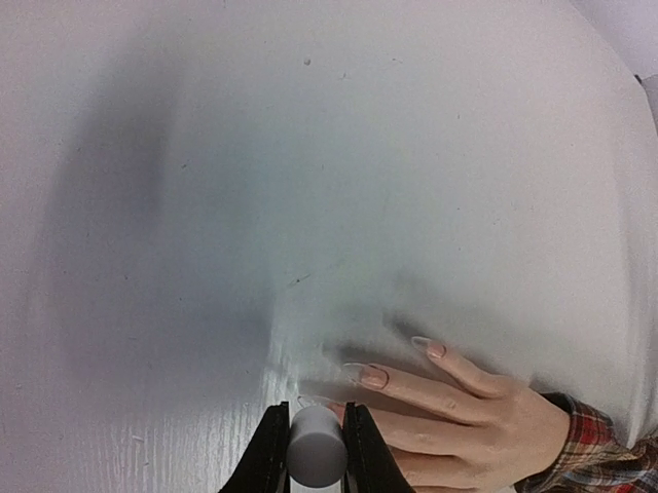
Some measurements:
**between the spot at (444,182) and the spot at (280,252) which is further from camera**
the spot at (444,182)

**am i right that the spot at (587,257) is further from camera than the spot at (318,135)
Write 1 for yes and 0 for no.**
1

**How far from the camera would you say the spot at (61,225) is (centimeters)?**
approx. 12.5 centimeters

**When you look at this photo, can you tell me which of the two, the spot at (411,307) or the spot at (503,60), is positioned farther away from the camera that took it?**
the spot at (503,60)

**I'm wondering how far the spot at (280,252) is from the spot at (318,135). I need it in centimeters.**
approx. 6.4 centimeters

